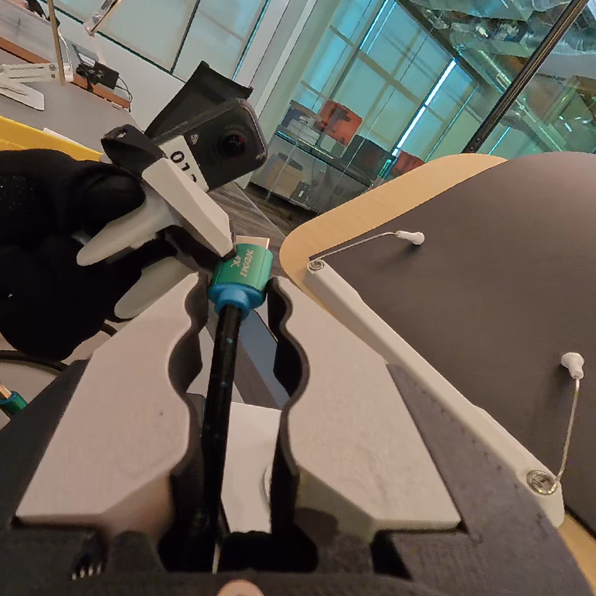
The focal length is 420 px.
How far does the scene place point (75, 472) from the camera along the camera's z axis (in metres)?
0.063

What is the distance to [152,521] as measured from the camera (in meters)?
0.064

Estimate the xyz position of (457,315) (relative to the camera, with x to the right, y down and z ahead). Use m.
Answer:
(0.103, 0.014, 0.302)

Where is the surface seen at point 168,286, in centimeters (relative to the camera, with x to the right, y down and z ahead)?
(-6.4, -0.4, 19.4)

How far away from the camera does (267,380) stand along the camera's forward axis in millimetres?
502

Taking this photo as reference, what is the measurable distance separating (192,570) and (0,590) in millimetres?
48

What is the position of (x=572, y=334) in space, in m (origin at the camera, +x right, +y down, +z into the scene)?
(0.164, 0.025, 0.286)

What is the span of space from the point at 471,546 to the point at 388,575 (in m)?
0.013

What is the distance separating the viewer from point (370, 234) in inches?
14.73

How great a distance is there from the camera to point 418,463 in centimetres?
7.4

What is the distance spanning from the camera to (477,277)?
32.6 centimetres

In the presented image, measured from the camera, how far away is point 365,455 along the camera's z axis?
0.074 m

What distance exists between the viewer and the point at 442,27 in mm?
5380

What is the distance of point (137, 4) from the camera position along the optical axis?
4357 mm
